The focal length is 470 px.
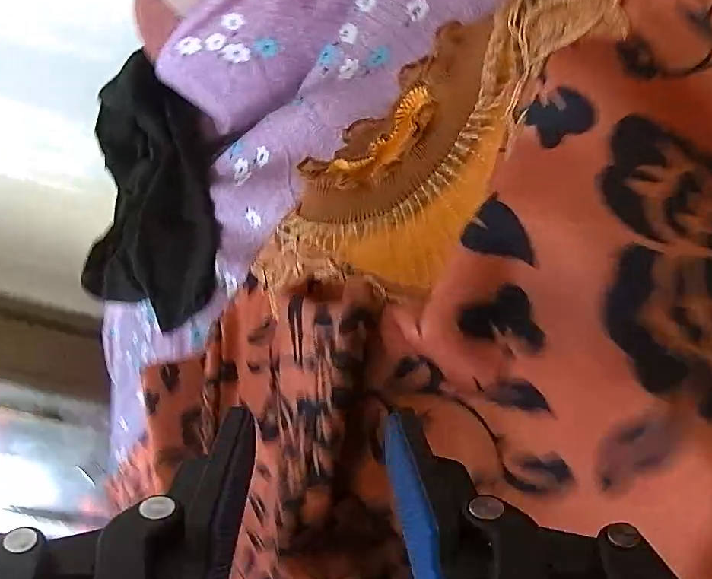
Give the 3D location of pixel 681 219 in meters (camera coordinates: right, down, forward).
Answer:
(0.080, -0.017, 0.094)

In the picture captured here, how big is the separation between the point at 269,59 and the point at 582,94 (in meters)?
0.347

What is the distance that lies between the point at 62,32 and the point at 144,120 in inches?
13.84

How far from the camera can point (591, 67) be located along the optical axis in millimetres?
117

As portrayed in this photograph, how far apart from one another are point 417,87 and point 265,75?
227 mm

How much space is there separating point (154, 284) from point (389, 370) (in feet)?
1.223

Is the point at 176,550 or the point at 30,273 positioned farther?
the point at 30,273

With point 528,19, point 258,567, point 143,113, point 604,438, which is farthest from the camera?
point 143,113

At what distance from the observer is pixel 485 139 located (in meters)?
0.191

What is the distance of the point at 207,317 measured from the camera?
0.431m

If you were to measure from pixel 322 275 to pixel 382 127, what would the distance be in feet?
0.304

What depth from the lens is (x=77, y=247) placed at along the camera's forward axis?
40.41 inches

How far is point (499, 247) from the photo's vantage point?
0.129 metres

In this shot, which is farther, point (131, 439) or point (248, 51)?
point (131, 439)

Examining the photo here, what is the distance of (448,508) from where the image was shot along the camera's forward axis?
0.079 m

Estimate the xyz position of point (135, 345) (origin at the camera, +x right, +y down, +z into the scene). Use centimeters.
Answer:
(-30.8, 7.8, 60.1)

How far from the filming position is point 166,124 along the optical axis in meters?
0.474

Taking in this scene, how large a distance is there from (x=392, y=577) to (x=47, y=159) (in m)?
0.994

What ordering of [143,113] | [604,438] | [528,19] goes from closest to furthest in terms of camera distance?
[604,438]
[528,19]
[143,113]

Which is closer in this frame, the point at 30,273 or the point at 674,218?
the point at 674,218

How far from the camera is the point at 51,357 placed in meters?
0.969

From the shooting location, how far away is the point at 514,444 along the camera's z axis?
14.1 centimetres

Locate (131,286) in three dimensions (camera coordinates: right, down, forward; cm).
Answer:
(-25.8, -0.4, 49.6)
